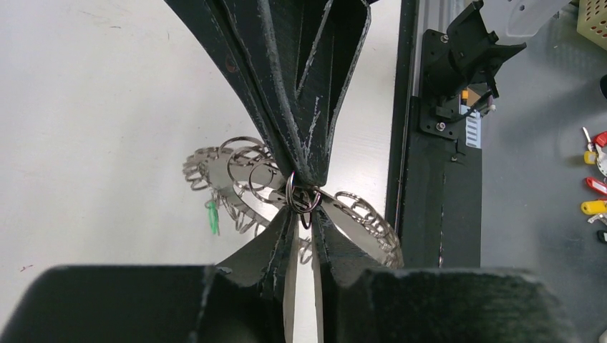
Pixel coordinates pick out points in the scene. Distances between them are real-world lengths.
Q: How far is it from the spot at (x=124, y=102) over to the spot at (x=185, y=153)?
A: 105 mm
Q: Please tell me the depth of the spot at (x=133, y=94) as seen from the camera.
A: 404 mm
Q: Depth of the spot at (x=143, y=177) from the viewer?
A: 381 mm
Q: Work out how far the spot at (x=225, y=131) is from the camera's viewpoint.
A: 417 mm
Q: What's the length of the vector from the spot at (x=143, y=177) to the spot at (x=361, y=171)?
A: 288 mm
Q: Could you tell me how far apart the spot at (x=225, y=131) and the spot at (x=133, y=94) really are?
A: 128 mm
